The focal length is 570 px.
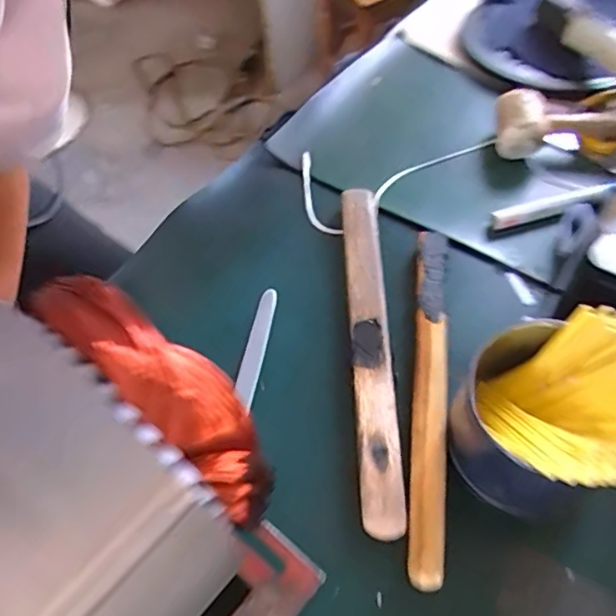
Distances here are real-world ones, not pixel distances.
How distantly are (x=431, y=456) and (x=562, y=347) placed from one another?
105 millimetres

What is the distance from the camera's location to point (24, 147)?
0.382m

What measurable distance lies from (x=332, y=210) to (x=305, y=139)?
18.7 cm

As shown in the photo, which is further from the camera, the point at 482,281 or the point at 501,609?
the point at 482,281

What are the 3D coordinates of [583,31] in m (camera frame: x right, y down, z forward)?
(0.271, -0.272, 0.556)

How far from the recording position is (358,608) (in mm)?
333

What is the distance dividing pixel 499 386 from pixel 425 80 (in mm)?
394

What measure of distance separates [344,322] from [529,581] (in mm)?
201

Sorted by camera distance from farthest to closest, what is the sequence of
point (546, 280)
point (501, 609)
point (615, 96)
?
point (615, 96)
point (546, 280)
point (501, 609)

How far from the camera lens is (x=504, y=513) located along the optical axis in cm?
34.4

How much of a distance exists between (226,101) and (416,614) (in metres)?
1.773

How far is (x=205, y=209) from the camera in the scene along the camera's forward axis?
0.504 metres

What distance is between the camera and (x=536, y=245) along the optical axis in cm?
47.2

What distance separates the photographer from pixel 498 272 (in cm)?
45.9

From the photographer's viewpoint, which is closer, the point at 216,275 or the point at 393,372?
the point at 393,372

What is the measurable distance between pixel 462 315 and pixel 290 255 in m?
0.150

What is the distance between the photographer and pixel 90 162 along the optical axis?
5.222 ft

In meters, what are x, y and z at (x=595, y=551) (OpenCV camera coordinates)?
(0.175, 0.148, 0.343)

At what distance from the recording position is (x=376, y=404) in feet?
1.242

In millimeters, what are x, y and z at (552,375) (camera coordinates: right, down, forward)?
(147, 40, 340)

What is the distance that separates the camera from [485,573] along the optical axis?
32.5 cm

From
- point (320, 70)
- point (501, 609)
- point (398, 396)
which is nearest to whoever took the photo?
point (501, 609)

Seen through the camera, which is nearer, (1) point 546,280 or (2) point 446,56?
(1) point 546,280
